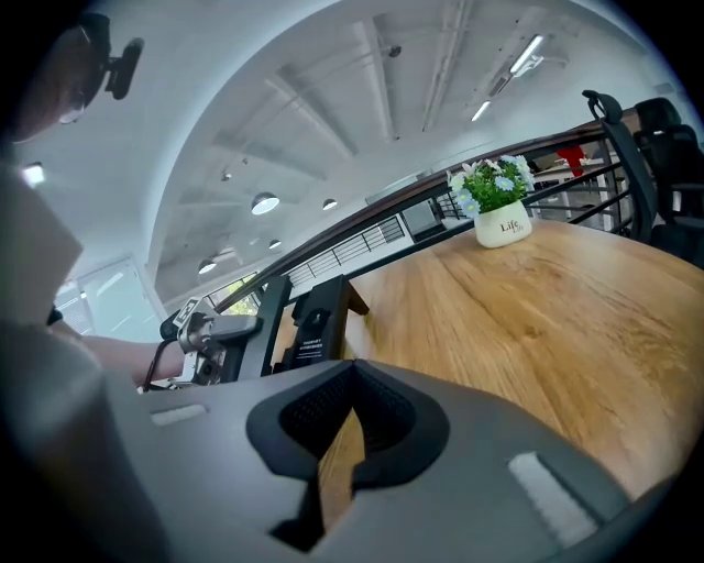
[INFO] range to the pot near (x=503, y=225): 0.26 meters
[INFO] point (x=217, y=326) range from camera: 0.21 meters
[INFO] point (x=330, y=337) distance from lens: 0.20 meters
